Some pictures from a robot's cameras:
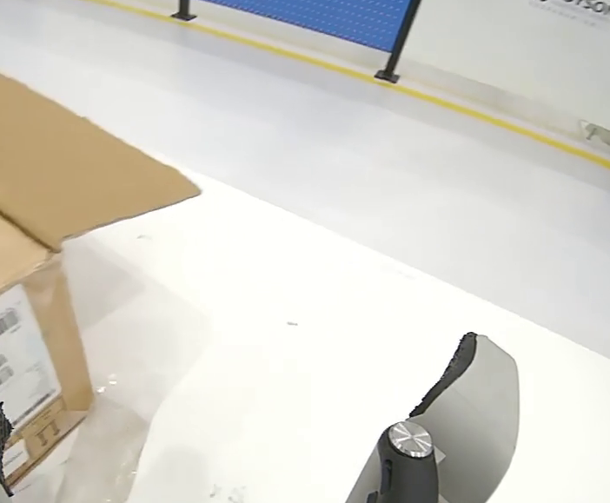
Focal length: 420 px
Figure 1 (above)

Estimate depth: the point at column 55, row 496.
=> Maybe 0.22 m.
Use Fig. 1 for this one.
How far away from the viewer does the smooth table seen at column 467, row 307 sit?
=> I'd say 0.45 m.
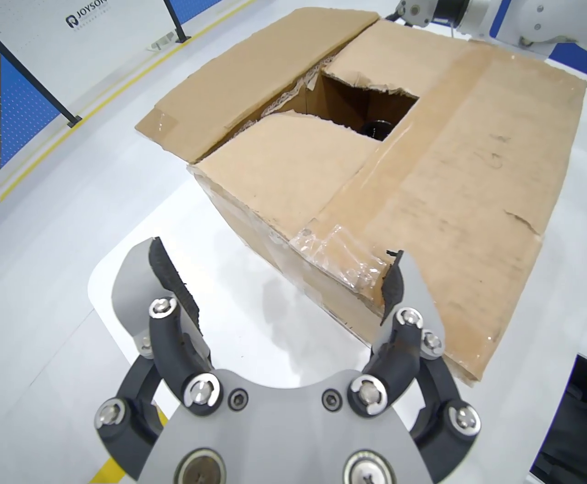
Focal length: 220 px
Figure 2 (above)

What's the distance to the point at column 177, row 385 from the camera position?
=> The depth is 0.07 m.
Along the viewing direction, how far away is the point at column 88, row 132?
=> 1.73 m.
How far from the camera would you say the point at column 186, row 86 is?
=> Around 0.23 m.
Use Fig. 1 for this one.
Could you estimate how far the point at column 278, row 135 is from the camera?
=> Roughly 1.98 m from the viewpoint.
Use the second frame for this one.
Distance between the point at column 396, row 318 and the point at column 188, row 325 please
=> It comes to 0.08 m.
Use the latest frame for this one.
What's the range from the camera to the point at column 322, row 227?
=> Estimated at 0.13 m.
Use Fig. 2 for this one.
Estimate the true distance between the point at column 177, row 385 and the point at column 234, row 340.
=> About 0.22 m apart.
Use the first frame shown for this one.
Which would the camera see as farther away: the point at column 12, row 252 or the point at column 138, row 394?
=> Probably the point at column 138, row 394.
